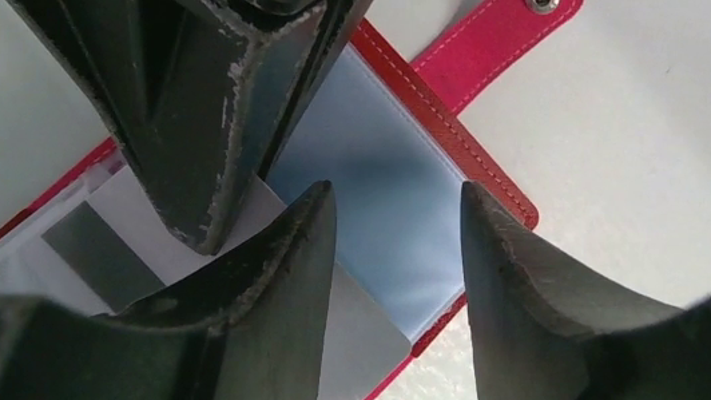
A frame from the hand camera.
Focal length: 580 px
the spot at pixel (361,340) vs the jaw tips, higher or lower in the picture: lower
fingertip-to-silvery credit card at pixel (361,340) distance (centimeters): 4
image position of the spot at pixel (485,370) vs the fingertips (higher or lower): lower
